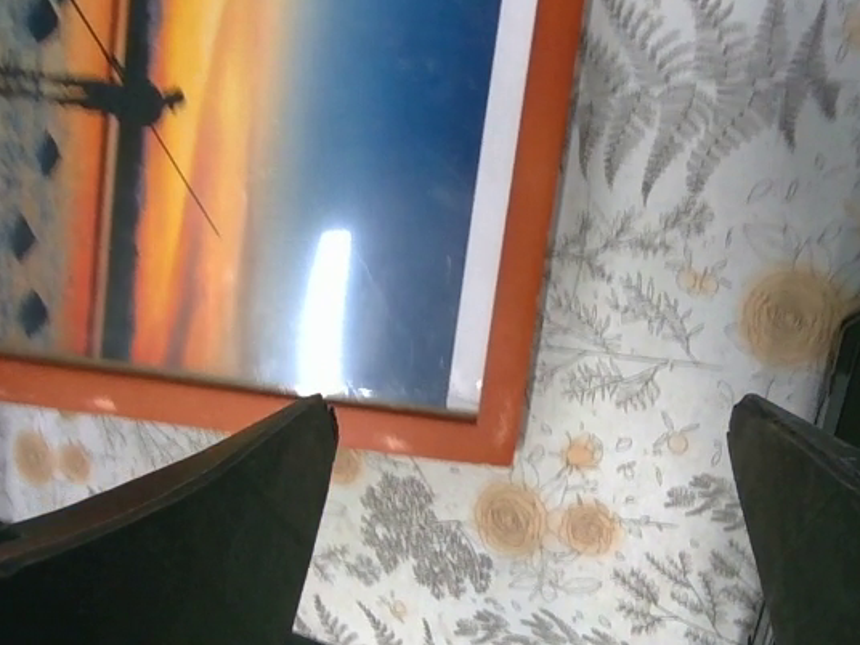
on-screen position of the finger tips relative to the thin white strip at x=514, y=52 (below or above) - below
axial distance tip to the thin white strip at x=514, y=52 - 207 millimetres
